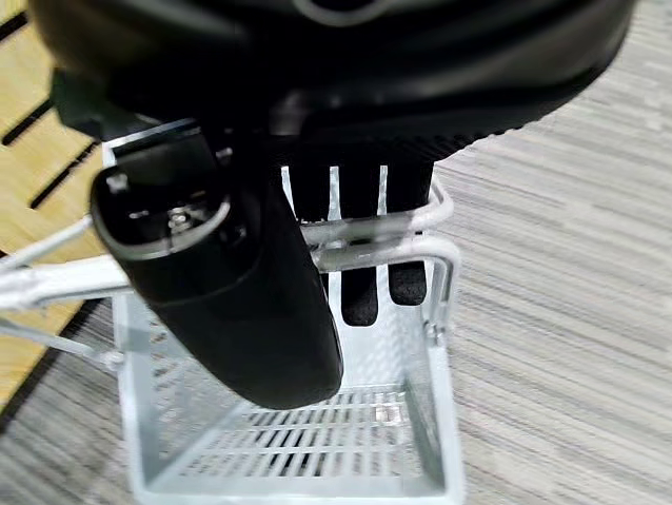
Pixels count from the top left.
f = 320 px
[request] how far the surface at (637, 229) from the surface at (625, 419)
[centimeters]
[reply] about 45.8 centimeters
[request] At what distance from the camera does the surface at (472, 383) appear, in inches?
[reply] about 23.1 inches
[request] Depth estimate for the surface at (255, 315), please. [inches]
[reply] about 2.5 inches
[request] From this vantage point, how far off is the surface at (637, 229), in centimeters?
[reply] about 75.8 centimeters
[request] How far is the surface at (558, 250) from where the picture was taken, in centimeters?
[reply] about 73.3 centimeters
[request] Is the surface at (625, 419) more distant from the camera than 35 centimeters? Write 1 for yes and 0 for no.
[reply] 1
